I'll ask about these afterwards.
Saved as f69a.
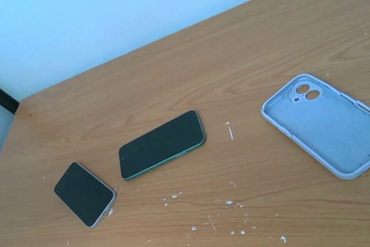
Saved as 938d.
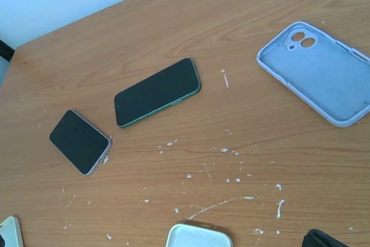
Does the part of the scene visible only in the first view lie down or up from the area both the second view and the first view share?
up

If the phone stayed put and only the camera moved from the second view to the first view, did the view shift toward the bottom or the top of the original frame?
the top

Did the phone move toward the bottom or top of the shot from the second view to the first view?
bottom

